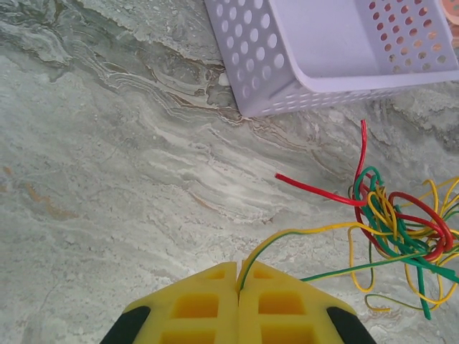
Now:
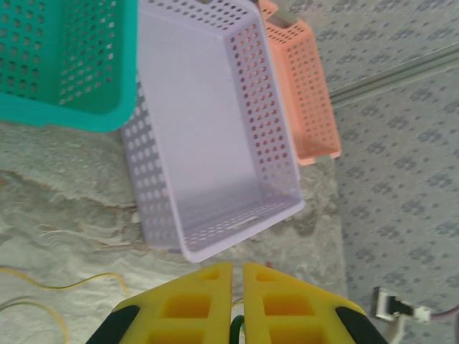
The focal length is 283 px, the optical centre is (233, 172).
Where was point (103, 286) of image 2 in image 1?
[188, 152]
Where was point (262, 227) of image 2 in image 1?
[408, 82]
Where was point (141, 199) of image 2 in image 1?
[228, 46]
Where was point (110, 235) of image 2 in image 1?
[192, 93]
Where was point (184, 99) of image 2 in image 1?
out of view
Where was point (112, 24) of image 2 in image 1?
out of view
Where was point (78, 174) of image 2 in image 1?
[148, 15]
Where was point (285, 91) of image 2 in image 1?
out of view
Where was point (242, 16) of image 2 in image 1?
out of view
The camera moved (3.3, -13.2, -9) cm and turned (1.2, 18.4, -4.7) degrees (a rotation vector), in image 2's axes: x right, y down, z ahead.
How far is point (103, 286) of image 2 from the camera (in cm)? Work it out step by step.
Same point in image 1: (188, 152)
Lens distortion: small
With the camera's turn undone = (188, 152) rotated by (-1.2, -18.4, 4.7) degrees = (88, 148)
Parallax in y = 148 - 286 = -138 px
Pixels from centre = 148 - 172 = -24 px
Depth = (focal length * move down - pixels from centre * move ahead) / parallax = (283 * (-13.2) - (-24) * (-9)) / (-138) = (-3735.6 - 216) / (-138) = -3951.6 / (-138) = 28.6 cm
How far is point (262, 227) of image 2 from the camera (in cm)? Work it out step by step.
Same point in image 1: (408, 82)
Lens distortion: small
With the camera's turn undone = (408, 82) rotated by (-1.2, -18.4, 4.7) degrees = (305, 109)
Parallax in y = 109 - 227 = -118 px
Pixels from centre = 109 - 172 = -63 px
Depth = (focal length * move down - pixels from centre * move ahead) / parallax = (283 * (-13.2) - (-63) * (-9)) / (-118) = (-3735.6 - 567) / (-118) = -4302.6 / (-118) = 36.5 cm
